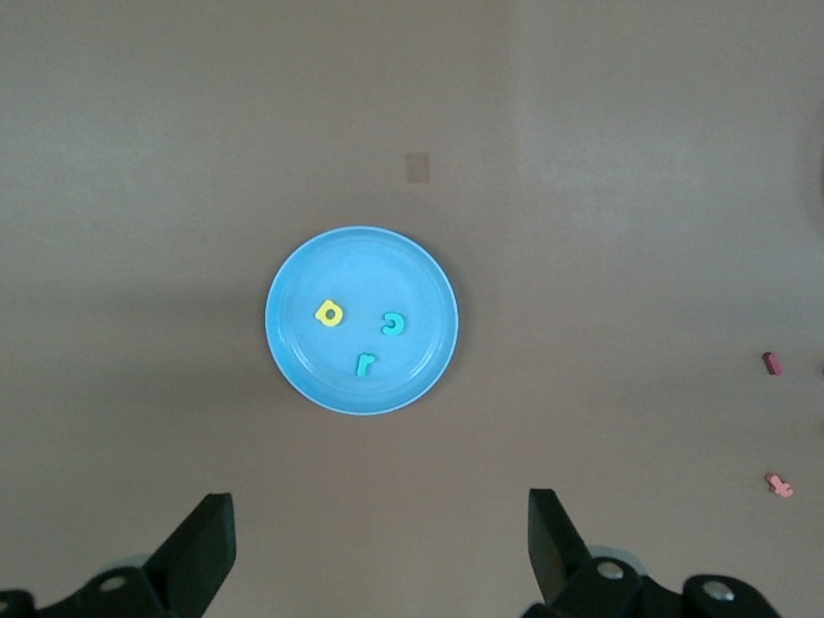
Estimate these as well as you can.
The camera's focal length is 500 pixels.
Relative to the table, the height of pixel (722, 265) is 0.0 centimetres.
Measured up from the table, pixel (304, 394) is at 2.2 centimetres.
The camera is 53.1 centimetres above the table.
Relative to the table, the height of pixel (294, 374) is 1.8 centimetres.
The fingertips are 37.9 centimetres off the table.
